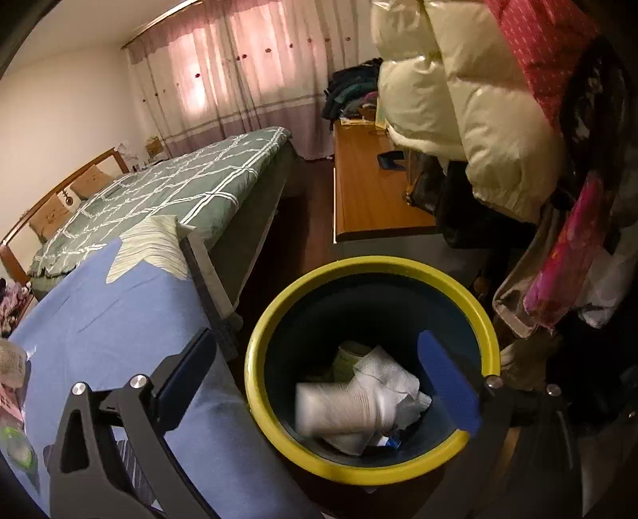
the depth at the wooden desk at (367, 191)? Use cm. It's roughly 69.3 centimeters from the lens.
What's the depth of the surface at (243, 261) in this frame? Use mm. It's roughly 1013 millimeters from the lens.
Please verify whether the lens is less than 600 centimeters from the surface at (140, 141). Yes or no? Yes.
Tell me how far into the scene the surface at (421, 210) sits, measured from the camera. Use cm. Looks like 57.2 centimeters.
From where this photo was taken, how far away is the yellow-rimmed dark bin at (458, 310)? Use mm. About 225 millimeters from the camera.
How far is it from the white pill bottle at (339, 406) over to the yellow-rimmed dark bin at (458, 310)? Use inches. About 6.8 inches.
